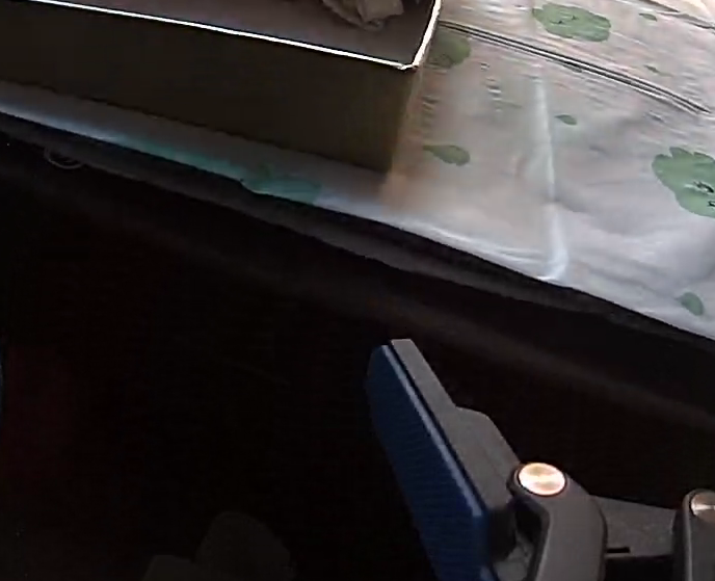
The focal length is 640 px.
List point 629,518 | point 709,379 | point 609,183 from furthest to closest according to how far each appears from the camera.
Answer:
point 609,183 > point 709,379 > point 629,518

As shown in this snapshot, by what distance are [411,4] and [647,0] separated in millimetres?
230

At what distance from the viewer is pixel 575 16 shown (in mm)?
288

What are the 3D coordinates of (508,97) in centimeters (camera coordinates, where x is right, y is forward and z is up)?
(5.1, 19.8, 6.0)

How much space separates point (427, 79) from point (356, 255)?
8.9 cm

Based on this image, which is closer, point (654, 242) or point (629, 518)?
point (629, 518)

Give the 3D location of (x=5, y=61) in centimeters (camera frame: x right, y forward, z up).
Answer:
(-9.5, 14.7, 6.2)

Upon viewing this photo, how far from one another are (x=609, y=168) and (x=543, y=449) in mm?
83

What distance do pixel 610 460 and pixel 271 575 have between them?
0.114 m

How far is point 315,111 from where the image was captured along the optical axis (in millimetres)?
143

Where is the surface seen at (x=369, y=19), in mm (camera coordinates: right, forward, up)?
(7, 205, 91)

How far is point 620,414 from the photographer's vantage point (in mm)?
132

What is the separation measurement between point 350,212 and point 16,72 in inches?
4.00

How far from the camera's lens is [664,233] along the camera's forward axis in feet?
0.510

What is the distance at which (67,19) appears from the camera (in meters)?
0.134

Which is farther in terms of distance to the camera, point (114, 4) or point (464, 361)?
point (114, 4)

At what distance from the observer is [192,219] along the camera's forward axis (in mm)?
134

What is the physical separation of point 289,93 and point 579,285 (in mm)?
77

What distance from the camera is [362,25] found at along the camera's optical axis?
0.210 m

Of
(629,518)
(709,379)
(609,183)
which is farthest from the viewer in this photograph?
(609,183)

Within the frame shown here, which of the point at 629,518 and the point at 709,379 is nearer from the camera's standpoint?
the point at 629,518

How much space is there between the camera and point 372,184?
14.4cm

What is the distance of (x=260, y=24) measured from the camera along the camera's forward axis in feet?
0.660
